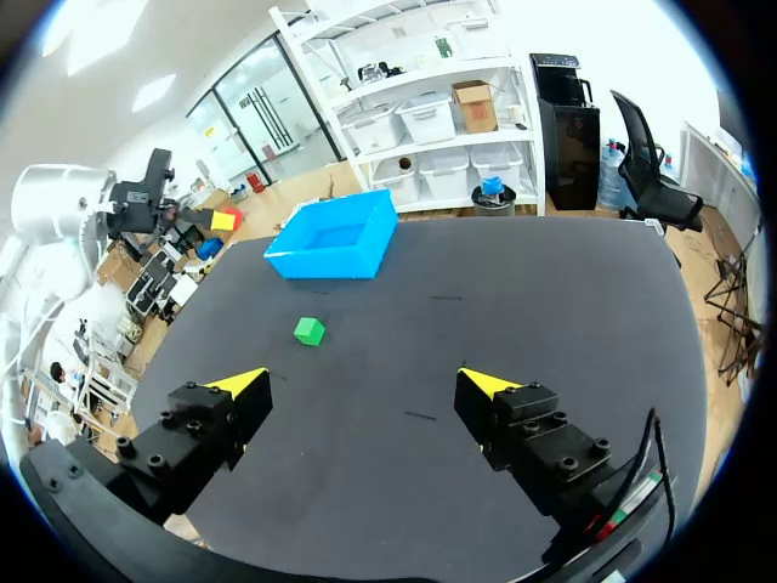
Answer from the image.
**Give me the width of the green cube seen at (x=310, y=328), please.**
Approximately 4.5 centimetres.

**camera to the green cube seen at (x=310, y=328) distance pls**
Estimated at 35.6 centimetres.

